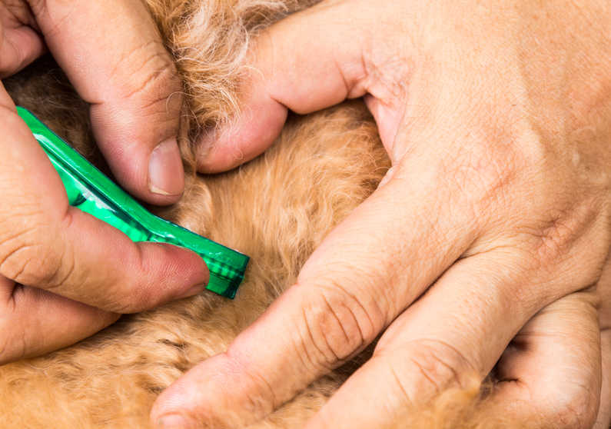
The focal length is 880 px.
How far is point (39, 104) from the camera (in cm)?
19.7
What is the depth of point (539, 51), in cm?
20.4
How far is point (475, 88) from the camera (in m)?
0.20
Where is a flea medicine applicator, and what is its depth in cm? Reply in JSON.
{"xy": [132, 213], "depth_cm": 18.5}
